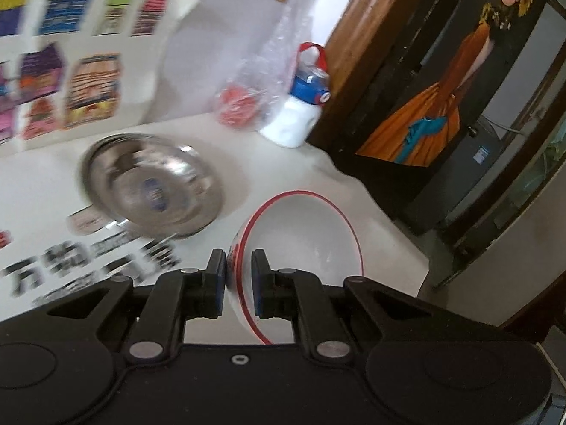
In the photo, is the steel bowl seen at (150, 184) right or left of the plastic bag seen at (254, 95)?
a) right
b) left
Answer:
b
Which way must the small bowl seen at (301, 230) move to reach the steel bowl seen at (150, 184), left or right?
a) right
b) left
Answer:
b
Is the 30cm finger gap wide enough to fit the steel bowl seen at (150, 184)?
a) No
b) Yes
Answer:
b
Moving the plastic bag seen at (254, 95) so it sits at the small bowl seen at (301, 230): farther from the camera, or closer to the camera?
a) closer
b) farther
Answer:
a
